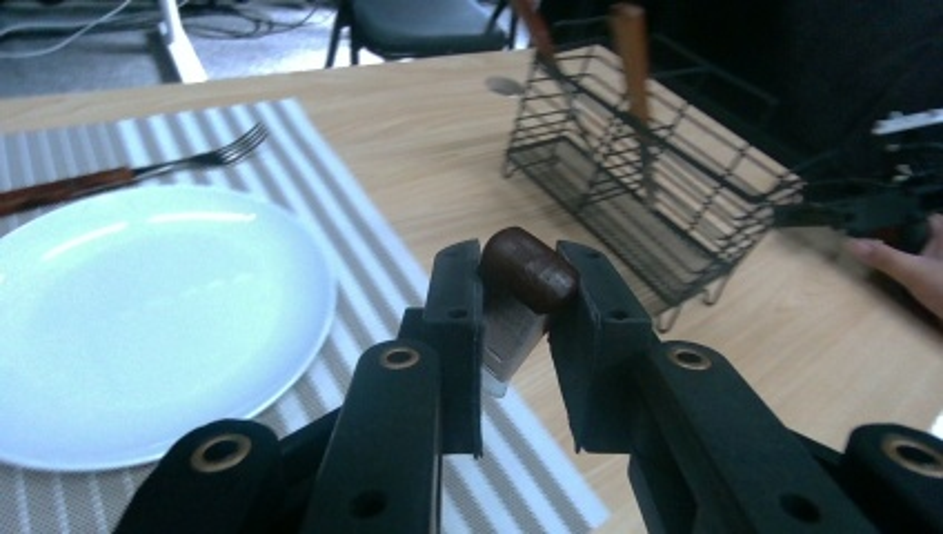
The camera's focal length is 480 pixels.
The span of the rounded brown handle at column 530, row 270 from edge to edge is 0.4 inches.
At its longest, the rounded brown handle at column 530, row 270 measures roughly 0.7 inches.
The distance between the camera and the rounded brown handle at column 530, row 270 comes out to 3.6 inches.
